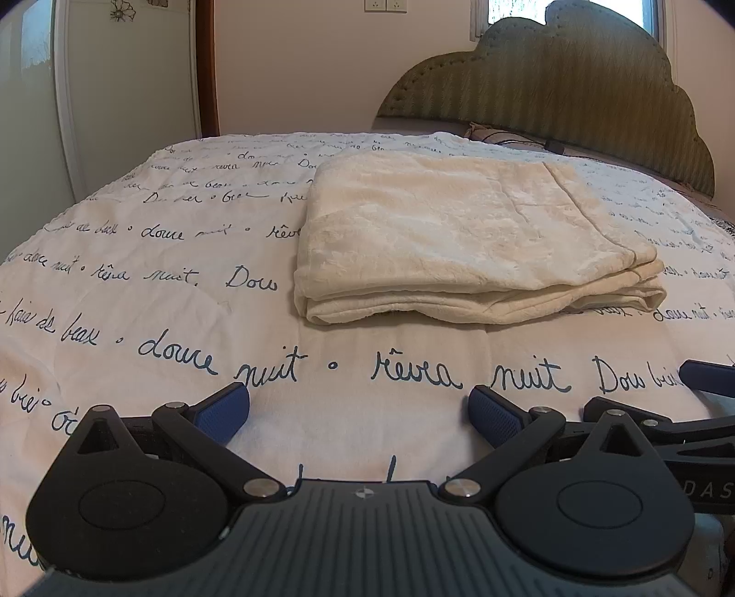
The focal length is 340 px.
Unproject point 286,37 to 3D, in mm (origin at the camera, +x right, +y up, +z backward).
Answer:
(-323, 1136, -1074)

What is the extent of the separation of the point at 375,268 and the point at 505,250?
3.66 inches

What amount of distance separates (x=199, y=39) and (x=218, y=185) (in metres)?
1.324

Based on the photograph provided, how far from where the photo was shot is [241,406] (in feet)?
0.406

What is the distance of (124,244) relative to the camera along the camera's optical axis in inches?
9.42

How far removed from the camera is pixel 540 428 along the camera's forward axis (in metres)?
0.082

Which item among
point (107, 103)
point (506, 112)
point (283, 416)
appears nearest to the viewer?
point (283, 416)

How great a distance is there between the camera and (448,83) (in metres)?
1.147

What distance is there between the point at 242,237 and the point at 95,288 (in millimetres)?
122

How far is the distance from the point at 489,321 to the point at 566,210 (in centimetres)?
16.4

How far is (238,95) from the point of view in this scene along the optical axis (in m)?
1.231

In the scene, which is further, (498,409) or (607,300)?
(607,300)

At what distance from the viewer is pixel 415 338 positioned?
0.169 meters

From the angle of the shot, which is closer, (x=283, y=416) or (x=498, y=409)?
(x=498, y=409)

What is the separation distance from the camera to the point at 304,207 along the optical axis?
291mm

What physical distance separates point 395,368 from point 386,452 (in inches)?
1.69

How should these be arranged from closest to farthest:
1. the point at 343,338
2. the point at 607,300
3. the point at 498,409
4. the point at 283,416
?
the point at 498,409 < the point at 283,416 < the point at 343,338 < the point at 607,300

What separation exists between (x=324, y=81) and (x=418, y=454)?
1.489m

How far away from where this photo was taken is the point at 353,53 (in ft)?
3.680

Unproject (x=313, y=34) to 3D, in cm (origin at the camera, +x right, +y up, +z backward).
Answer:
(-20.6, 113.3, -107.0)

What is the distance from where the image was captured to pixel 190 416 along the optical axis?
0.090m

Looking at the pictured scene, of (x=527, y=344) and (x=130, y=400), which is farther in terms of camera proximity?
(x=527, y=344)

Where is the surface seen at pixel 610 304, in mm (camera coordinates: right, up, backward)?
(176, 3, -199)
